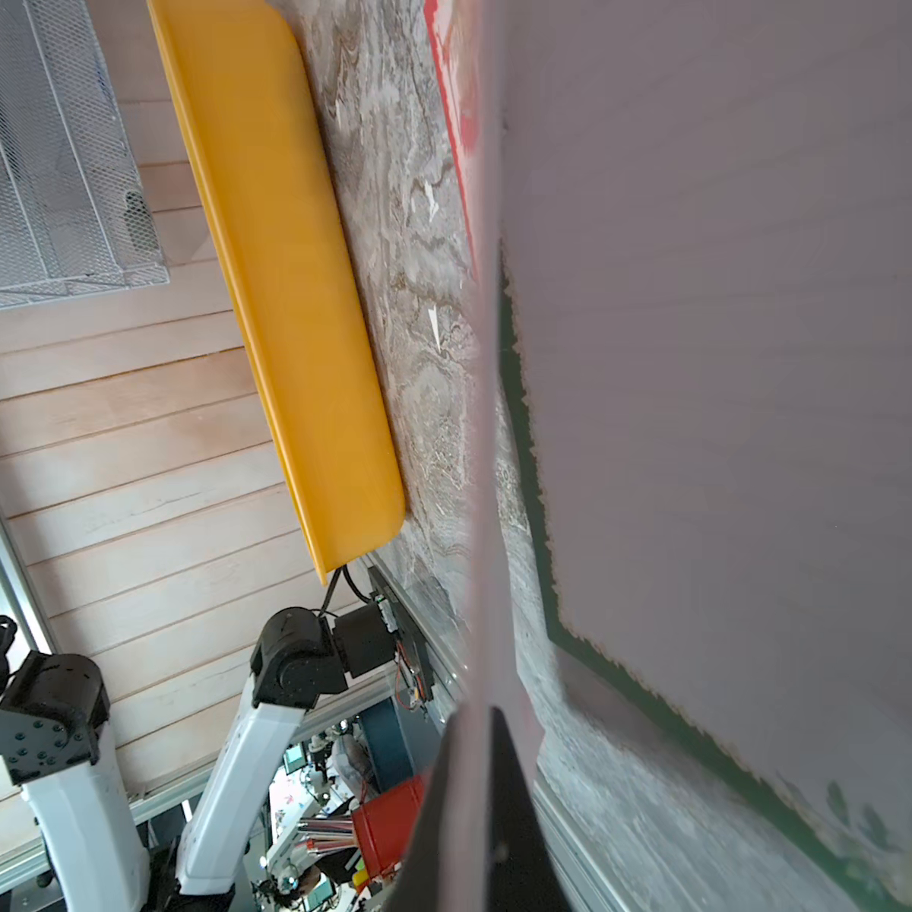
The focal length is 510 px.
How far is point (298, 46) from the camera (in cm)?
29.0
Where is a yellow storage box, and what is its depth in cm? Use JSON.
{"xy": [231, 55], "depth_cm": 26.3}
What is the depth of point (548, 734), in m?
0.25
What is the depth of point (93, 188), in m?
0.60
